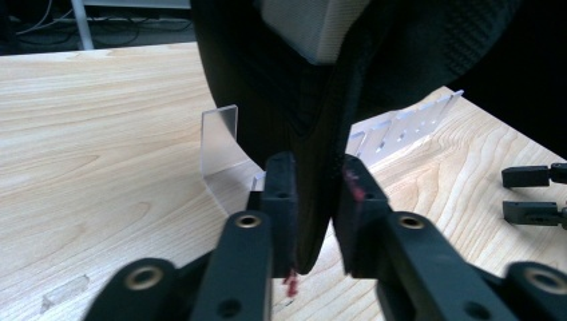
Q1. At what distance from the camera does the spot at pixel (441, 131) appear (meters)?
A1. That's 0.390 meters.

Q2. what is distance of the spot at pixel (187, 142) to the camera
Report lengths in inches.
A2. About 10.6 inches from the camera.

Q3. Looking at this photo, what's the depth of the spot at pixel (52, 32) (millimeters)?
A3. Maybe 1469 millimeters.

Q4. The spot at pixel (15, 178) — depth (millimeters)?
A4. It's roughly 206 millimeters from the lens.

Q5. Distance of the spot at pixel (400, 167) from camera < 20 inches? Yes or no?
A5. Yes

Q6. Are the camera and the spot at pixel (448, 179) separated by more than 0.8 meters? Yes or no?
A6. No

